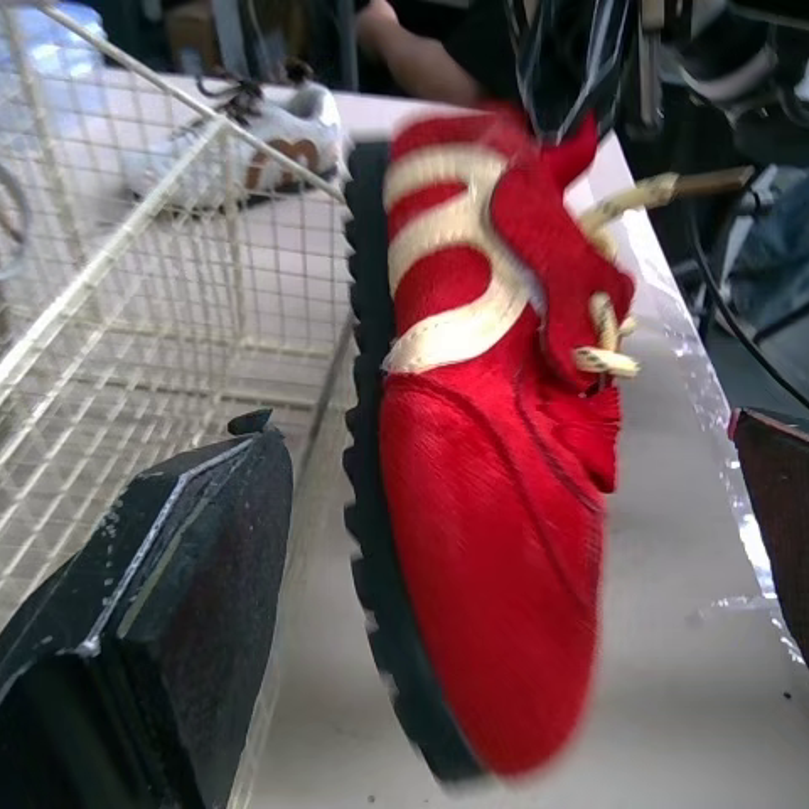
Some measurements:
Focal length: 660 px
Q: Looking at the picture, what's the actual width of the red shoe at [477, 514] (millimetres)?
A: The red shoe at [477, 514] is roughly 54 mm across.
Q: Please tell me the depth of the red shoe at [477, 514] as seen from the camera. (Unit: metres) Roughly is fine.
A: The red shoe at [477, 514] lies at roughly 0.12 m from the camera.
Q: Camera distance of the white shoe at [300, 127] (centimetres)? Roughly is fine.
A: The camera sees the white shoe at [300, 127] at a depth of 47 cm.
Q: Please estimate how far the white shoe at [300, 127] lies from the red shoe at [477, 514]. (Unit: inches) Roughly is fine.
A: The red shoe at [477, 514] lies at a distance from the white shoe at [300, 127] of about 17 in.
